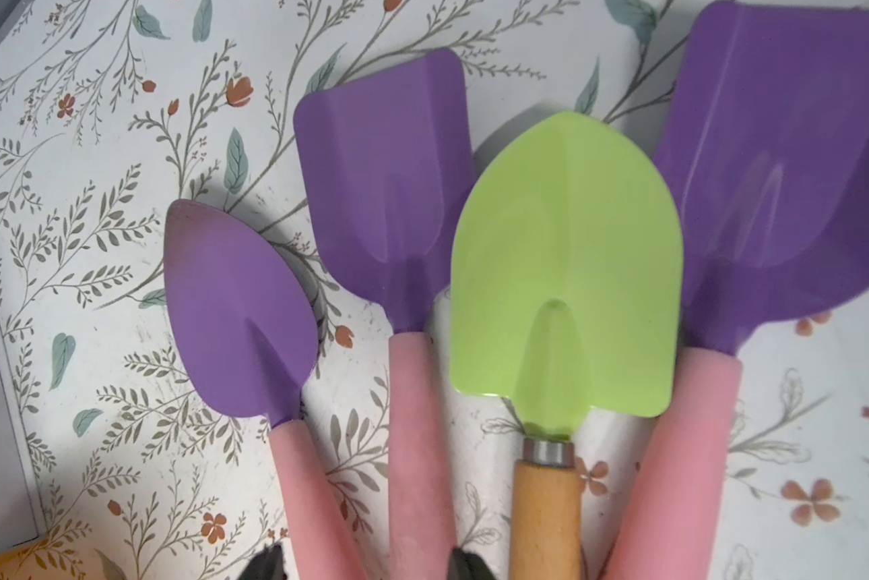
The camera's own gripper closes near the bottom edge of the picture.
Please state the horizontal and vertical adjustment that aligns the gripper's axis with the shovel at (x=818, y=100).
Right by 5.3 in, up by 3.2 in

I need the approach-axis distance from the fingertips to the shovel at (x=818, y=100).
3.5 in

